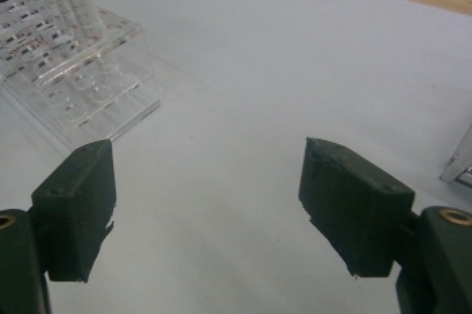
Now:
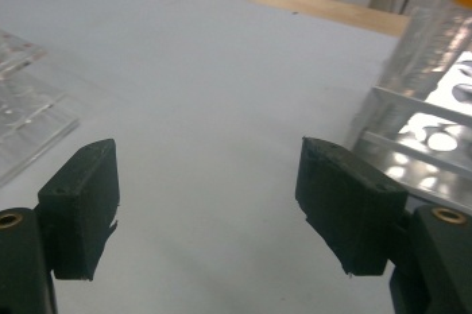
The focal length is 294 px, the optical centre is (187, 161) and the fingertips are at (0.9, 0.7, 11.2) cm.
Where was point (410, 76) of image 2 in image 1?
out of view
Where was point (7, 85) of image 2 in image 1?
[97, 62]
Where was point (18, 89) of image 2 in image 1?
[107, 66]
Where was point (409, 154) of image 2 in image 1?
out of view
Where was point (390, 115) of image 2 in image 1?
out of view
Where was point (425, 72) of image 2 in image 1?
out of view
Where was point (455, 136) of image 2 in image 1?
out of view
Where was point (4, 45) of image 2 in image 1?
[102, 21]
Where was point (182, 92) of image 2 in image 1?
[267, 80]
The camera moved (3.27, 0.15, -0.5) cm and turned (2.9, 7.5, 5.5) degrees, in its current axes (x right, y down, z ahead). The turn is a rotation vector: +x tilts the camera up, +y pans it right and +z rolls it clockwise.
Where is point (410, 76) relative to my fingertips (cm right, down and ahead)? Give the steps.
In image 1: out of view, so can't triangulate
Depth by eye: about 15.1 cm
Right of the camera: about 11.6 cm
Down from the camera: about -4.4 cm
From the fingertips = (right, down, depth) - fingertips = (11.6, -4.4, 15.1) - (0.9, 0.7, 11.2) = (10.7, -5.1, 3.9) cm
If I closed now, would that point be between the fingertips? no
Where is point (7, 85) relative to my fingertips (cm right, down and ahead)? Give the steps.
In image 1: (97, 62)
Lens distortion: small
With the camera's turn undone = (97, 62) rotated by (-2.9, -7.5, -5.5) degrees = (46, 85)
Shift in x = 46 - 7 = 39 px
Pixels from centre = 46 - 187 = -141 px
Depth = (focal length * move right - pixels from centre * move ahead) / shift = (294 * 3.27 - (-141) * (-0.5)) / 39 = (961.38 - 70.5) / 39 = 890.88 / 39 = 22.8 cm
Right of the camera: about -14.1 cm
Down from the camera: about -6.0 cm
From the fingertips = (right, down, depth) - fingertips = (-14.1, -6.0, 22.8) - (0.9, 0.7, 11.2) = (-15.0, -6.7, 11.6) cm
If I closed now, would that point be between the fingertips? no
